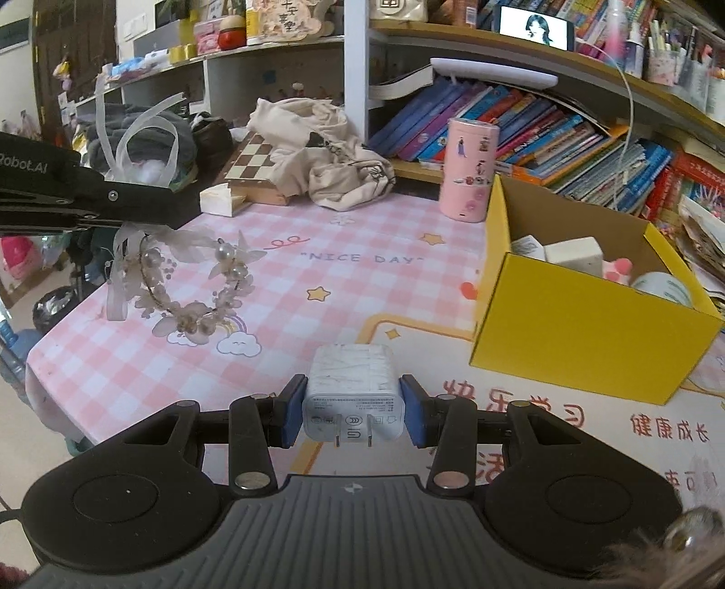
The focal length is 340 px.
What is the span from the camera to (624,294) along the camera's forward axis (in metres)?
0.192

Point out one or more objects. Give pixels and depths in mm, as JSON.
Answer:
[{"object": "beige cloth", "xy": [316, 150], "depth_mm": 525}, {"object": "open yellow box", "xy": [584, 326], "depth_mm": 222}, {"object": "chessboard", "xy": [254, 167], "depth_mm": 556}, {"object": "white charger plug", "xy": [349, 371], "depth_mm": 130}, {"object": "pink tumbler", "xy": [469, 170], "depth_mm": 473}, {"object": "white block", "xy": [222, 199], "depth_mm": 522}]

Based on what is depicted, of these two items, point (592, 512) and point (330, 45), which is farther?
point (330, 45)

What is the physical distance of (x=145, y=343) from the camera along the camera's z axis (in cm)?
30.4

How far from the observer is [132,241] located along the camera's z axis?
13.6 centimetres

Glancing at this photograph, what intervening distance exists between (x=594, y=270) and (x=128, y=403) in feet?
1.409

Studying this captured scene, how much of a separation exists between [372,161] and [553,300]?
0.431 meters

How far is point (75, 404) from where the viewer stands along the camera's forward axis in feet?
0.773

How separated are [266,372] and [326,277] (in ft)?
0.496

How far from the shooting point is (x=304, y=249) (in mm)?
448

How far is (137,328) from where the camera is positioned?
0.321 m

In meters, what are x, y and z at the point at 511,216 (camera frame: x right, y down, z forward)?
(0.207, -0.110, 0.391)

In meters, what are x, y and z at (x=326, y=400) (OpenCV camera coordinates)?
(-0.009, 0.034, 0.115)

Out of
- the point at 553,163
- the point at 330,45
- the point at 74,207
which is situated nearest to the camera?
the point at 74,207

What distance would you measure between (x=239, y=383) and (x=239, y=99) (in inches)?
33.10

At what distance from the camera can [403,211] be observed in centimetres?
55.0

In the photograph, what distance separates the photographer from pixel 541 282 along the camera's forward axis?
218mm

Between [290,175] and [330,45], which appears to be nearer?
[290,175]
